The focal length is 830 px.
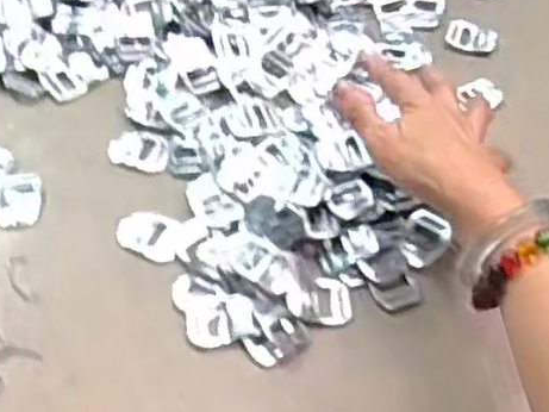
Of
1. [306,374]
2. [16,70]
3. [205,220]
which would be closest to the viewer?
[306,374]

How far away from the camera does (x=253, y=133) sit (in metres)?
0.581

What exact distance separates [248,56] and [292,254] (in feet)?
0.573

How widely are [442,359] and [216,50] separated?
11.17 inches

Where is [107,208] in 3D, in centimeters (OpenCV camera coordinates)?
(-10.8, 0.1, 55.6)

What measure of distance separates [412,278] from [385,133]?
10.6cm

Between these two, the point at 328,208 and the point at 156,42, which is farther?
the point at 156,42

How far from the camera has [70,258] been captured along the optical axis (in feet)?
1.761

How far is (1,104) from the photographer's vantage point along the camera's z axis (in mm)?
612

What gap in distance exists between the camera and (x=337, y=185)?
542mm

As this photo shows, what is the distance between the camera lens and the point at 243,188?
1.817ft

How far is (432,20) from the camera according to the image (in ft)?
2.120

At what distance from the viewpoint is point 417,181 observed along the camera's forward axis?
0.438 metres

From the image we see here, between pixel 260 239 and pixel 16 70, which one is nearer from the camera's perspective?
pixel 260 239

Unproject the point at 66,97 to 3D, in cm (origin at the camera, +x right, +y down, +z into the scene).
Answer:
(-15.0, -8.0, 61.6)

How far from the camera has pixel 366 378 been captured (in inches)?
19.16

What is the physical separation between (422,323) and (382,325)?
0.024 m

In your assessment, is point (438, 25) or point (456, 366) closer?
point (456, 366)

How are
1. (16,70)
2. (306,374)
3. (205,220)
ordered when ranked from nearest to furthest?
(306,374), (205,220), (16,70)

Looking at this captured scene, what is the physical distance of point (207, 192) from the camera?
0.554 metres

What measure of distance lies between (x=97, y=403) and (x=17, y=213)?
14.6cm

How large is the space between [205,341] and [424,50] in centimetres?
28.6

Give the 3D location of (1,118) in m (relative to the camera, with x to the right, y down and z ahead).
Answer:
(-0.191, -0.062, 0.604)
